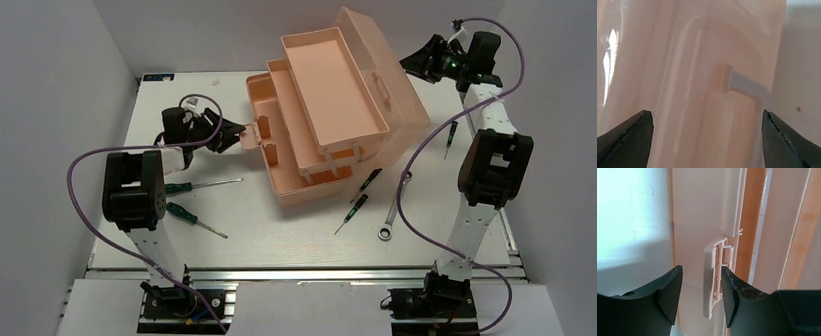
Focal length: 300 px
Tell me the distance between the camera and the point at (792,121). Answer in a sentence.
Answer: From the lens, the point at (792,121) is about 15.0 inches away.
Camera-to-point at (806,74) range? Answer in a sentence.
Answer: The estimated depth of the point at (806,74) from the camera is 15.1 inches.
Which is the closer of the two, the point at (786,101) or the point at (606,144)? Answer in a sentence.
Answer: Between the point at (786,101) and the point at (606,144), the one that comes first in depth is the point at (606,144).
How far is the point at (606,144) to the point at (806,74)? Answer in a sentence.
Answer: The estimated distance from the point at (806,74) to the point at (606,144) is 12.8 inches.
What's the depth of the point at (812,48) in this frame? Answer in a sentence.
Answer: The z-distance from the camera to the point at (812,48) is 15.1 inches.
